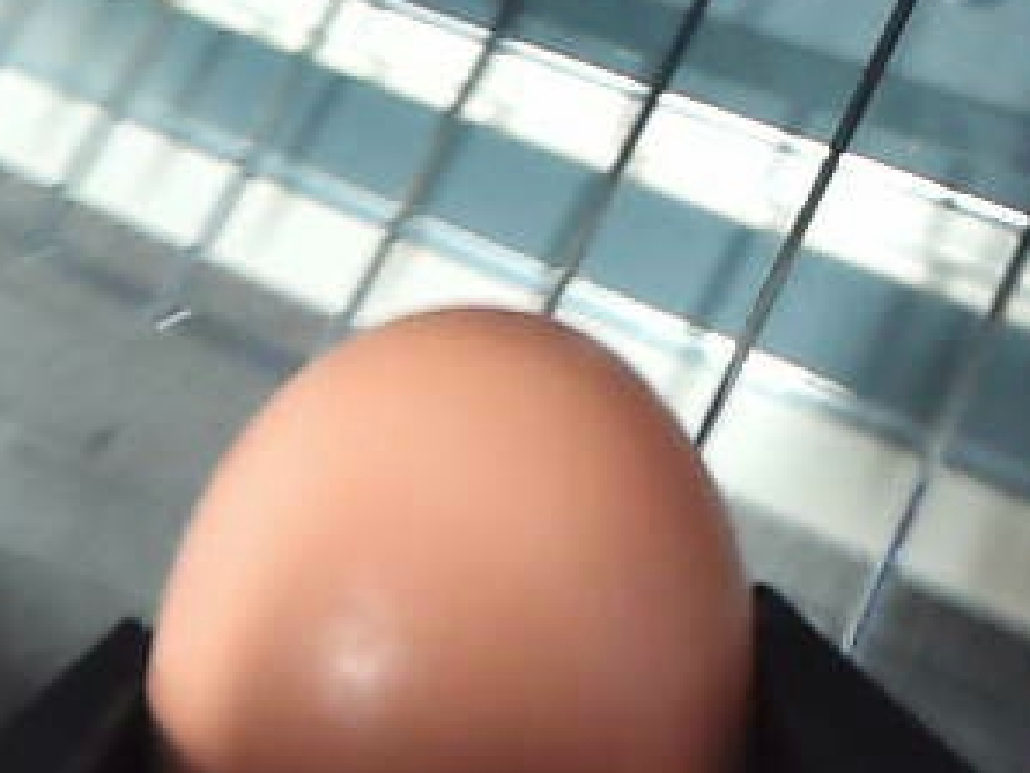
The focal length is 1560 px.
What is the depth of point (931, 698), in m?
0.21
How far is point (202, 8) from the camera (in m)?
0.27
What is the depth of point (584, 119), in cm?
24.6
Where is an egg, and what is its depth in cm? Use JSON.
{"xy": [456, 646], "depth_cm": 9.4}
